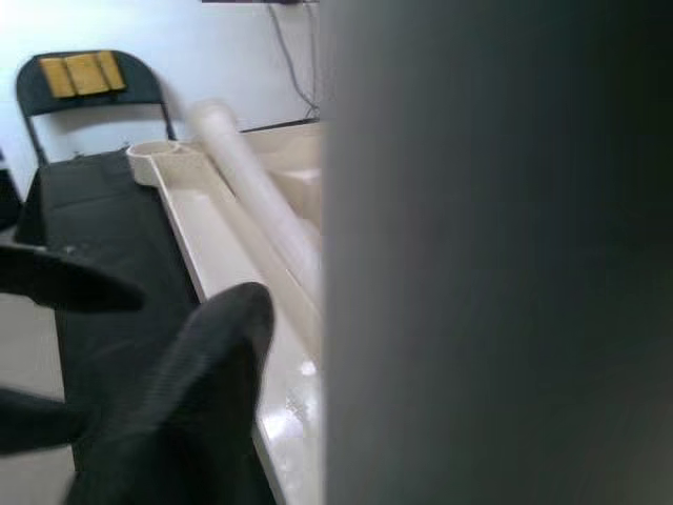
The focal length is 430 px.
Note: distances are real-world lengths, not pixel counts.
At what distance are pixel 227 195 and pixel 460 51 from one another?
0.374m

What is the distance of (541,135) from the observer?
0.083 metres

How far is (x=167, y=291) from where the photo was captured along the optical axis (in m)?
0.342

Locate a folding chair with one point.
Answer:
[88,88]

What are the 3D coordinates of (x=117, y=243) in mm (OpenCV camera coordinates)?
(-209, -4, 404)

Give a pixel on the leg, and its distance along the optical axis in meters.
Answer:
(495,253), 0.063 meters

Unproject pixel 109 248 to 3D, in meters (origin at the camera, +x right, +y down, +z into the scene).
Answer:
(-0.211, 0.001, 0.395)

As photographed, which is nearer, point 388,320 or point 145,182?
point 388,320

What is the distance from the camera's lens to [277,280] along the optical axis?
0.326m

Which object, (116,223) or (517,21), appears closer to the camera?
(517,21)

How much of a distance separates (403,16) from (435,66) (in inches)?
0.81

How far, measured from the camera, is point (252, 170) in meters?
0.430

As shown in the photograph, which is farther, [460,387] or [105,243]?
[105,243]

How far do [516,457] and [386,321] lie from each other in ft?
0.099

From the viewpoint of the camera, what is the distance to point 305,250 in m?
0.328

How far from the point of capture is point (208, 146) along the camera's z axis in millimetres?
472

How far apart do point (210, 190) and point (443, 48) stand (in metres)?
0.392

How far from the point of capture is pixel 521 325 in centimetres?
6.0

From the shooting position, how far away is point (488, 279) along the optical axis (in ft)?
0.208
